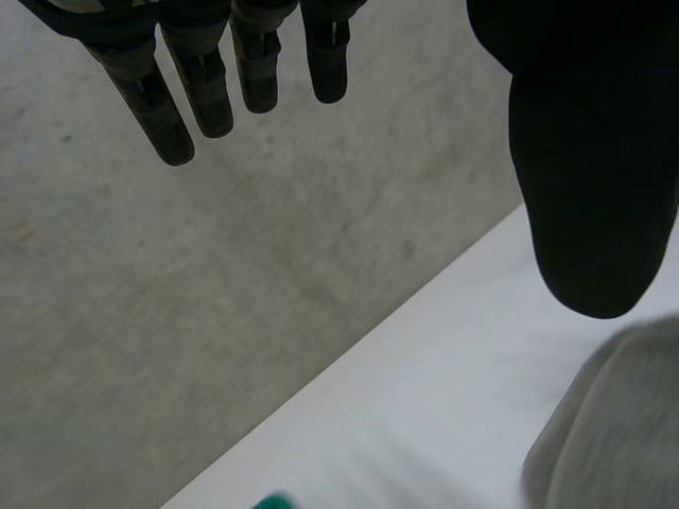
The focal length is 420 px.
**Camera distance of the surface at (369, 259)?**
713 millimeters

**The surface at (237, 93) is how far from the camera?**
646 millimeters

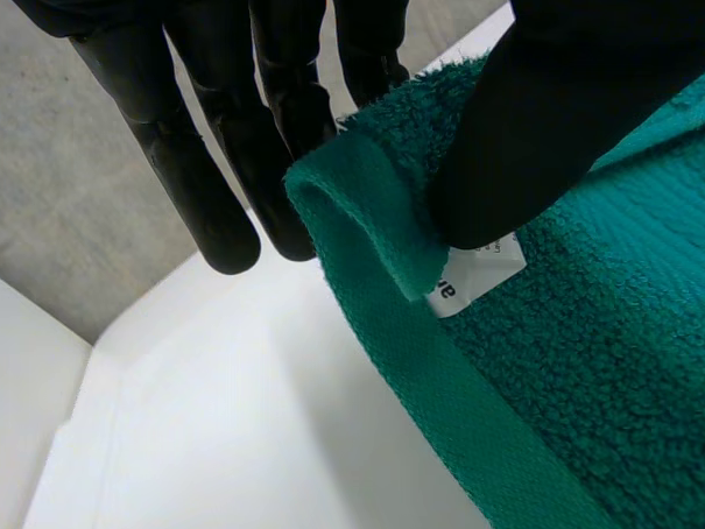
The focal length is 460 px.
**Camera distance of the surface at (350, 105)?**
557 millimeters

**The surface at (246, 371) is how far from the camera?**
289 millimeters

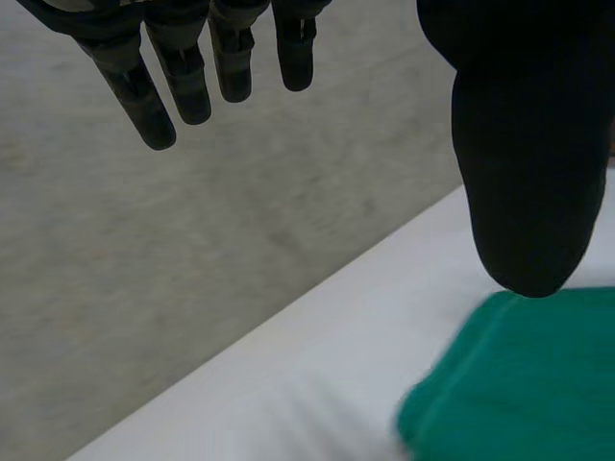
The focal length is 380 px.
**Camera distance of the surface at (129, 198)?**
571 millimeters

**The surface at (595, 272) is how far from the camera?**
336 millimeters

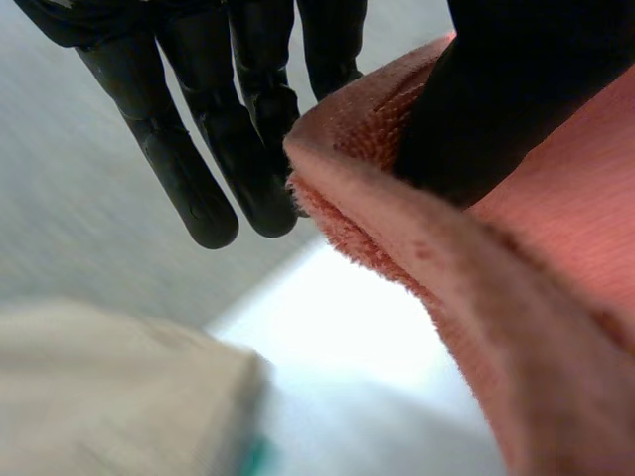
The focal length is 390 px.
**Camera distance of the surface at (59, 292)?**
492 millimeters

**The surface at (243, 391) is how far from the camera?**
267 millimeters

